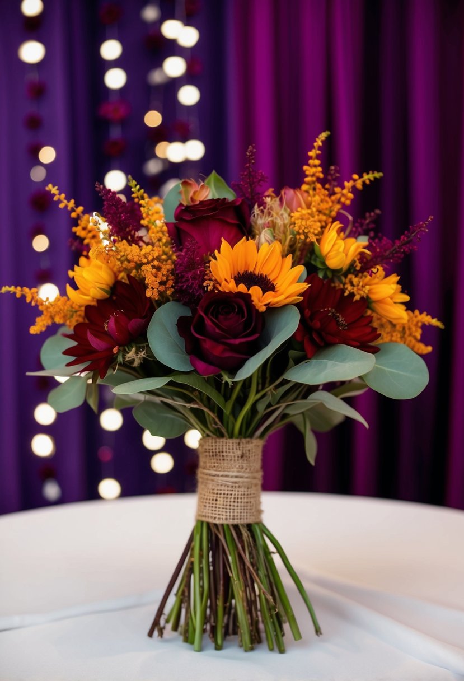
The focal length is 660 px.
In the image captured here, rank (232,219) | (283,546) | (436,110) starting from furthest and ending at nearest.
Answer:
(436,110)
(283,546)
(232,219)

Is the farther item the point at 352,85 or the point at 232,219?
the point at 352,85

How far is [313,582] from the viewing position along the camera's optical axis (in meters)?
0.86

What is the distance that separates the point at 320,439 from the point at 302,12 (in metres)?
1.36

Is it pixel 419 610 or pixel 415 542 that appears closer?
pixel 419 610

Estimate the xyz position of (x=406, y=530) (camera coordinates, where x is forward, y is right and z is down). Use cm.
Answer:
(108, 29, 31)

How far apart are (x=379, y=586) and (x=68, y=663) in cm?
40

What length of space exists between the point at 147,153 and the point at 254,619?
1.84 m

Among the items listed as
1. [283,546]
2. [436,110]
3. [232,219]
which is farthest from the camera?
[436,110]

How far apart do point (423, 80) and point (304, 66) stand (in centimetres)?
38

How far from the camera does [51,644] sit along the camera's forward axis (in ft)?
2.28

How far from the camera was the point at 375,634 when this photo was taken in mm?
714

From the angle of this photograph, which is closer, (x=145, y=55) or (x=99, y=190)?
(x=99, y=190)

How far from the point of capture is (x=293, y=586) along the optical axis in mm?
865

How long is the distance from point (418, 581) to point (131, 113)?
1862mm

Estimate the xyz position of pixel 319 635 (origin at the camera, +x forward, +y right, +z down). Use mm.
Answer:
(708, 95, 318)

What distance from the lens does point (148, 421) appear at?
75 centimetres

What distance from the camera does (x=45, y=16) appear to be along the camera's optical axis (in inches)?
85.0

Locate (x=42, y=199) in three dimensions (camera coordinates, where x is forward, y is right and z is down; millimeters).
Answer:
(2164, -626, -466)

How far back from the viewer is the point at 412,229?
2.36 ft

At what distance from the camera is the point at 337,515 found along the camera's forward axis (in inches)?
45.6

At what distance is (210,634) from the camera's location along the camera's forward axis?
719 millimetres

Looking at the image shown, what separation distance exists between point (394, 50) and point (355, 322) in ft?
5.64
